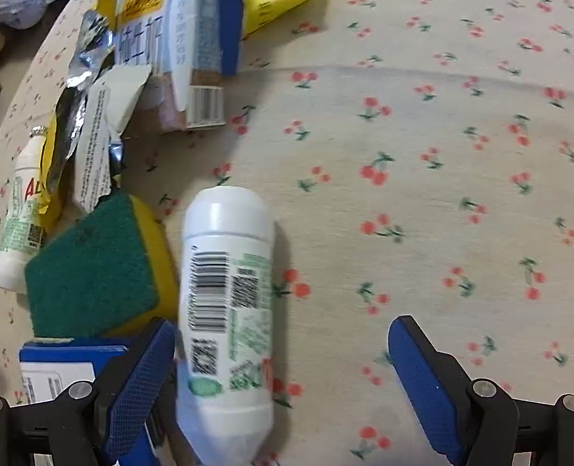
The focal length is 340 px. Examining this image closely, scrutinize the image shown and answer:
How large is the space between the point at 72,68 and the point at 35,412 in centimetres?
18.1

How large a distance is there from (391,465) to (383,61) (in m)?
0.203

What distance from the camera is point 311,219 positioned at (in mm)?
153

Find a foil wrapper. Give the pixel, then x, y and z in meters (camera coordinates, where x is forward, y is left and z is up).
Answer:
[82,93], at (0.155, 0.116, 0.079)

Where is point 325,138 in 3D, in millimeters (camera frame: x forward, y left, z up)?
(163, -19, 47)

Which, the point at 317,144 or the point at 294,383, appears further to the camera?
the point at 317,144

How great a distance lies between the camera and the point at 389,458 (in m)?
0.116

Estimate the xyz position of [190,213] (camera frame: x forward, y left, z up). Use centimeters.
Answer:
(13.0, 3.8, 0.8)

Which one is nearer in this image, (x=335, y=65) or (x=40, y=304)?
(x=40, y=304)

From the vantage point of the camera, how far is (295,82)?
17.6cm

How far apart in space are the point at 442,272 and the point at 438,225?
21mm

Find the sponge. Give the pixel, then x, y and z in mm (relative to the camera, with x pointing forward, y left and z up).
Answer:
(98, 269), at (137, 86, -17)

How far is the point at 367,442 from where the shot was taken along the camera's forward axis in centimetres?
12.0

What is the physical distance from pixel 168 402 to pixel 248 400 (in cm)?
6.0

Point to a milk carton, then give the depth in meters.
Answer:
(170, 28), 0.132 meters

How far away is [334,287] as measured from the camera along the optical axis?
0.466 ft

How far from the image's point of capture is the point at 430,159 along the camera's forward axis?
0.490ft

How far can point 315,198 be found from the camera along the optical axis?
0.509 feet

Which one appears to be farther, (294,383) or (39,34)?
(39,34)

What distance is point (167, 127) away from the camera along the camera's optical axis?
0.147m
